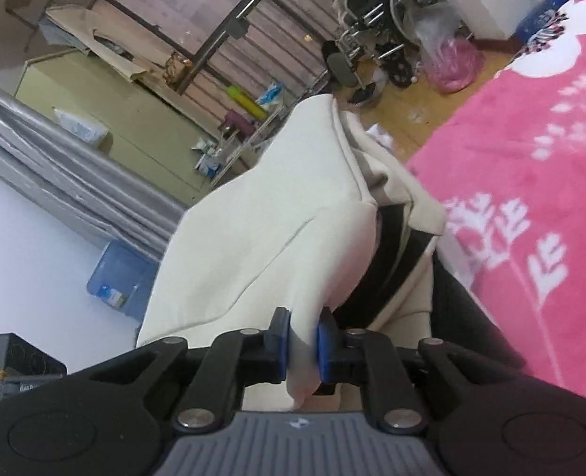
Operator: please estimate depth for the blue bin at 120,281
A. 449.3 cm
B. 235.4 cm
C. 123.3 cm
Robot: C
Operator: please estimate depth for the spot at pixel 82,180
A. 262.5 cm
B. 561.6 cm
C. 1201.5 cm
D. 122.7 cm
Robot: D
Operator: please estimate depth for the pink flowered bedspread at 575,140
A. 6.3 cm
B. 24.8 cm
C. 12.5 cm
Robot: B
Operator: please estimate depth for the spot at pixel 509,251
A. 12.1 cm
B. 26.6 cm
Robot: B
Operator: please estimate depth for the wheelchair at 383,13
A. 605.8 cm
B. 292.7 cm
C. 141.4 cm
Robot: C
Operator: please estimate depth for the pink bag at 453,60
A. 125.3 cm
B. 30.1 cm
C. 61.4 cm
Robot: A
